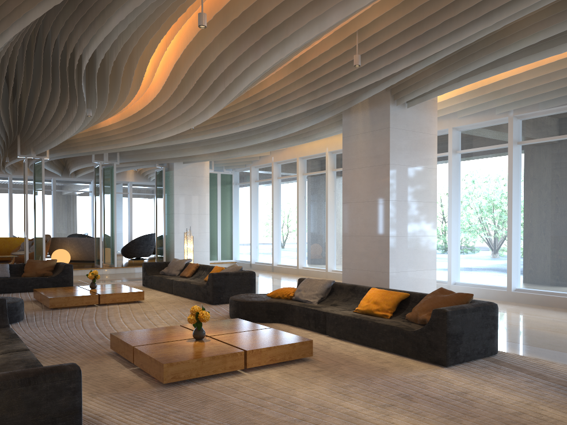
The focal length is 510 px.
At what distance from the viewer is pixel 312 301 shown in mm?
7201

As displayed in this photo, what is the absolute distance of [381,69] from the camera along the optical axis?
286 inches

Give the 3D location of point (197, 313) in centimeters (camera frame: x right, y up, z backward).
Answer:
(-88, -103, -522)

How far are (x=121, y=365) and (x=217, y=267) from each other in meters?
5.32

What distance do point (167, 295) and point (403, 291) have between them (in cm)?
568

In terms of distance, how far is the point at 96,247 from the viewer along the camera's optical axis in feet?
53.4

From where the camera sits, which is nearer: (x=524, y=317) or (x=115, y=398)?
(x=115, y=398)

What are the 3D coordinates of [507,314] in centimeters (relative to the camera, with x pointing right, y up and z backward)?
(362, -165, -805)

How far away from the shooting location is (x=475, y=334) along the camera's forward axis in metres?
5.12

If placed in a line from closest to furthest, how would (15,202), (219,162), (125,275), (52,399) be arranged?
(52,399)
(125,275)
(219,162)
(15,202)

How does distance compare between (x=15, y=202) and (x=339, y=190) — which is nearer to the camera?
(x=339, y=190)

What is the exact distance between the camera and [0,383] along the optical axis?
272cm

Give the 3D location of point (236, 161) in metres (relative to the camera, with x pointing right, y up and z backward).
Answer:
(-1.60, 1.72, -17.61)

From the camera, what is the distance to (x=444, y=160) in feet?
36.3

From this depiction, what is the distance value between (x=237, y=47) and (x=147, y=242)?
45.6 feet

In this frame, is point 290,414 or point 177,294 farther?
point 177,294

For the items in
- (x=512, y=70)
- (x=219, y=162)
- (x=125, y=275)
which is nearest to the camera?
(x=512, y=70)

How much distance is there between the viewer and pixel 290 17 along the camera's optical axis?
5899 millimetres

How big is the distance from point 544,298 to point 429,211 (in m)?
2.55

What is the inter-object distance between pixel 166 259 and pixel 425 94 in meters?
11.3

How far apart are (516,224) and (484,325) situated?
4.98 meters

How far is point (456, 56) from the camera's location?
699cm

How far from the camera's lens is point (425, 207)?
30.4 ft
